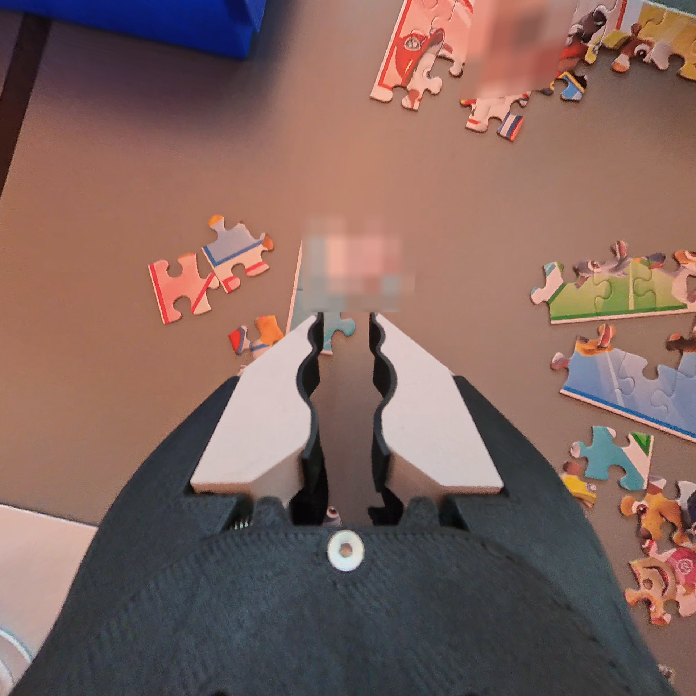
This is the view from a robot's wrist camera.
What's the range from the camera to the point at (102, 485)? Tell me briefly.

Roughly 19.0 centimetres from the viewpoint.

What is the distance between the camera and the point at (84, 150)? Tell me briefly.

Its depth is about 19.6 centimetres.

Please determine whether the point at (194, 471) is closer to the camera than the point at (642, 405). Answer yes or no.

Yes

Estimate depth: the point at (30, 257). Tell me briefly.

Estimated at 19.5 centimetres.

